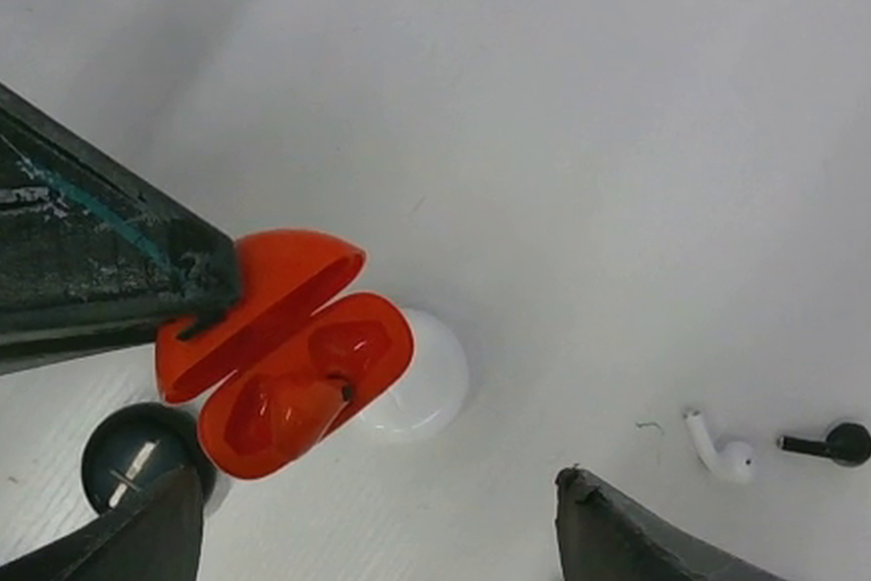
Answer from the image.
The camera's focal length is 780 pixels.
the white earbud at (730, 462) depth along approach from the jaw tips: 0.080 m
lateral correction for the white earbud at (730, 462): right
